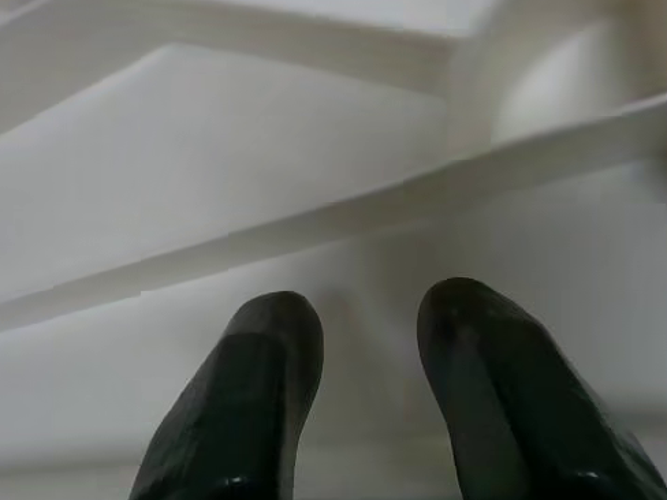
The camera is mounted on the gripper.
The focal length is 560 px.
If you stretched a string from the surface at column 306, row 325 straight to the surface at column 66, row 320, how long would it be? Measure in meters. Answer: That's roughly 0.098 m.
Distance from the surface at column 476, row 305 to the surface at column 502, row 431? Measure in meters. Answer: I'd say 0.024 m.
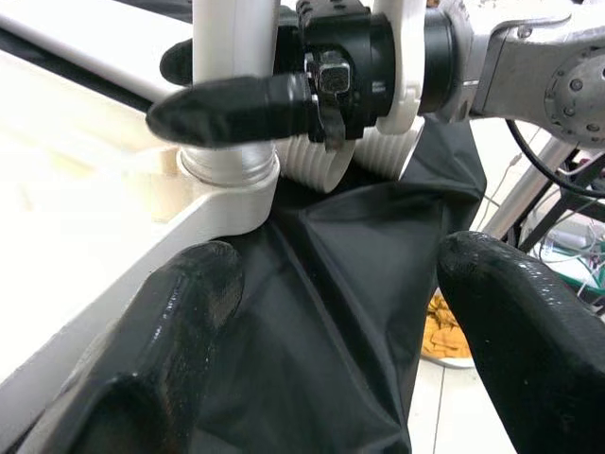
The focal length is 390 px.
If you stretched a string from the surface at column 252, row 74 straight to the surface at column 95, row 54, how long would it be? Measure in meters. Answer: That's roughly 0.180 m.
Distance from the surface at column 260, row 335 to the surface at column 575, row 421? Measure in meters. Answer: I'd say 0.127 m.
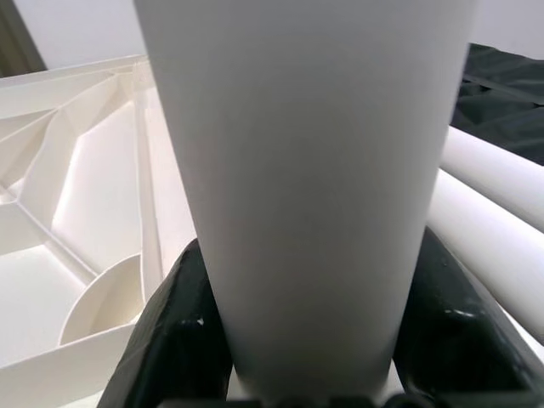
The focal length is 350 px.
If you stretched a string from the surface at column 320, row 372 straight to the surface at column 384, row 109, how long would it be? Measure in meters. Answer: That's roughly 0.047 m.
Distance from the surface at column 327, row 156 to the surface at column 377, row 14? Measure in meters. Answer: I'd say 0.018 m.
